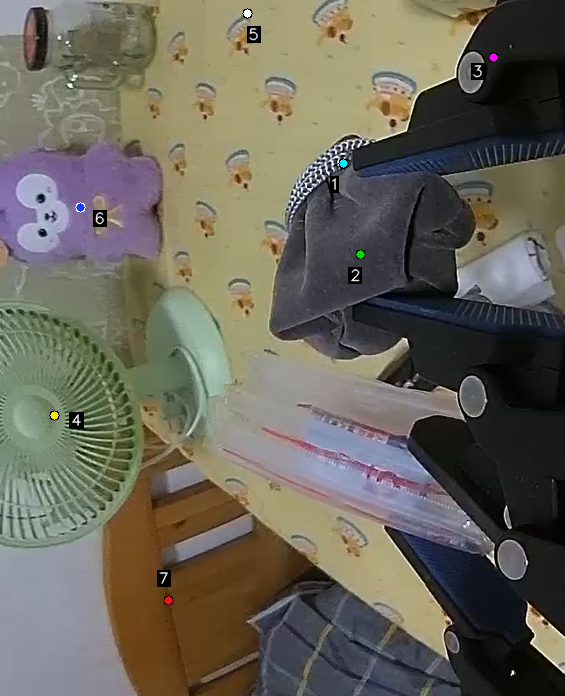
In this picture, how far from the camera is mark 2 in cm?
about 11.4 cm
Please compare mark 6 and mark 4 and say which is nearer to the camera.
mark 4
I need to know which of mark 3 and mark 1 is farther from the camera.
mark 1
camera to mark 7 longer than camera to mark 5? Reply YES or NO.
YES
